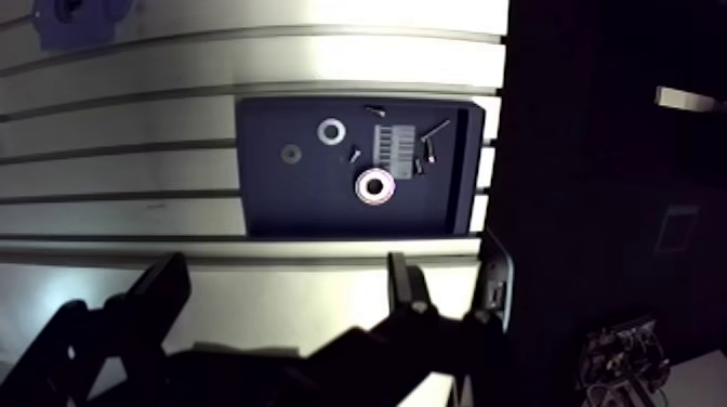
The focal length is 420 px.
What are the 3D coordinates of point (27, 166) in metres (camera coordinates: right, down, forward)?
(-0.369, -0.054, 0.350)

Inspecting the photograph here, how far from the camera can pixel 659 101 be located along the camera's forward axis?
4.237 ft

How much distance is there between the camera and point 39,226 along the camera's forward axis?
0.384 meters

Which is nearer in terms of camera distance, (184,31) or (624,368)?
(184,31)

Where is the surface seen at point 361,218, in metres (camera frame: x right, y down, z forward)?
(0.003, 0.003, 0.395)

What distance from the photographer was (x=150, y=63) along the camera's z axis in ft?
1.057

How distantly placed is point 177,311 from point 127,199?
0.927ft

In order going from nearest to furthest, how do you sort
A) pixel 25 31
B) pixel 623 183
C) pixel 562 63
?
1. pixel 25 31
2. pixel 562 63
3. pixel 623 183

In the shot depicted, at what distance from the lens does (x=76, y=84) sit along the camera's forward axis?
0.321m

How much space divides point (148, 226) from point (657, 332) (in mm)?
2568

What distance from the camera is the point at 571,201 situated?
4.789 feet

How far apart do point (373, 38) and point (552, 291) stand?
5.371 feet

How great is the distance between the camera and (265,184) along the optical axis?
1.227 ft

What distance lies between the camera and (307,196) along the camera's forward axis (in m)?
0.382

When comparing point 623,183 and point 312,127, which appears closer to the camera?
point 312,127

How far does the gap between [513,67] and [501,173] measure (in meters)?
0.371

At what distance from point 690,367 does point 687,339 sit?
0.796ft

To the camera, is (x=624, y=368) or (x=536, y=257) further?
(x=624, y=368)

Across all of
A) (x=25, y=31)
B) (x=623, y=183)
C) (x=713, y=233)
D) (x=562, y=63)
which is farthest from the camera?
(x=713, y=233)

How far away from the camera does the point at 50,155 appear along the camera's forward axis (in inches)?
13.89

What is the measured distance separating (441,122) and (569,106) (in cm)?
118.5

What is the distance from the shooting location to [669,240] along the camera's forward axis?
161.7 centimetres

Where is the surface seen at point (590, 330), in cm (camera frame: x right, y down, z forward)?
(116.9, 58.6, 180.5)
